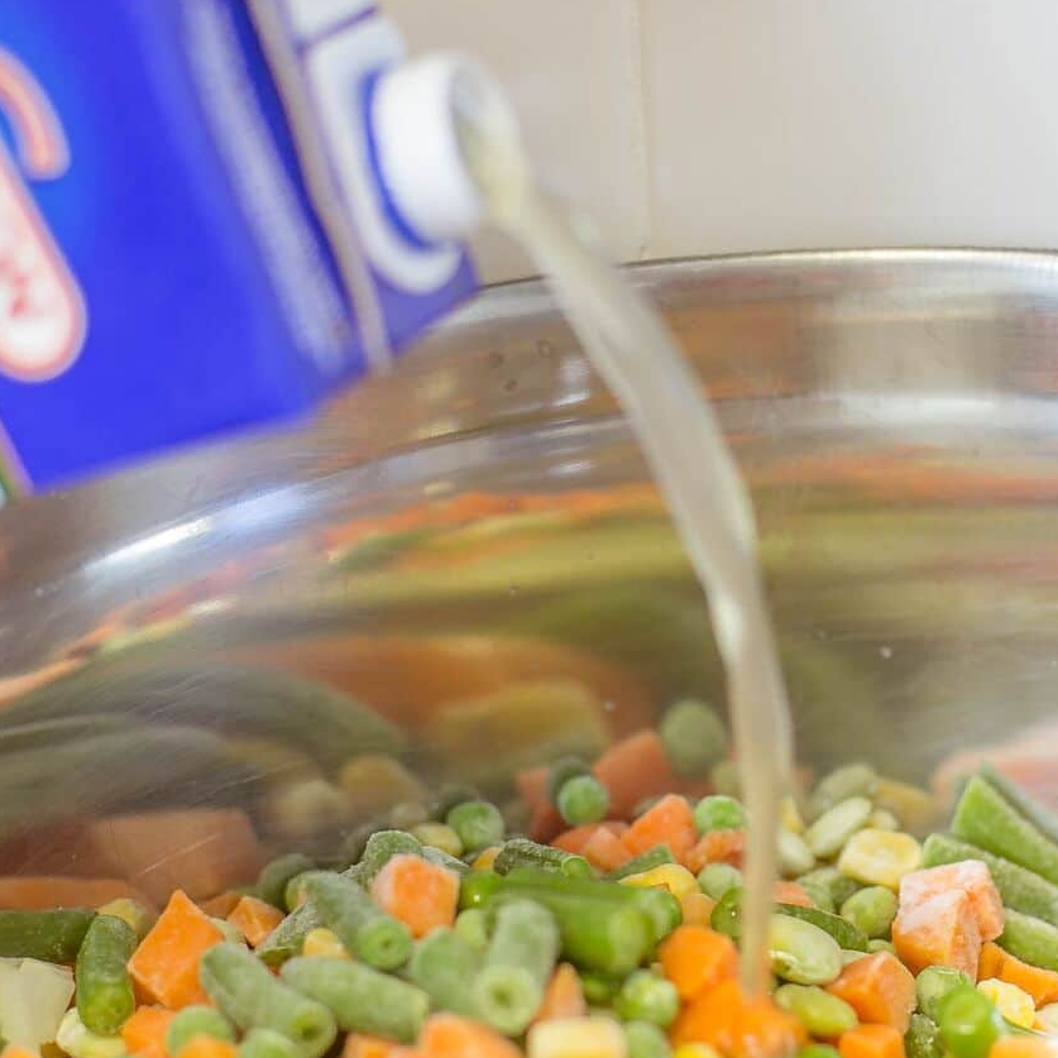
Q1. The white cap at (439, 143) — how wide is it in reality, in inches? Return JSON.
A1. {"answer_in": 1}

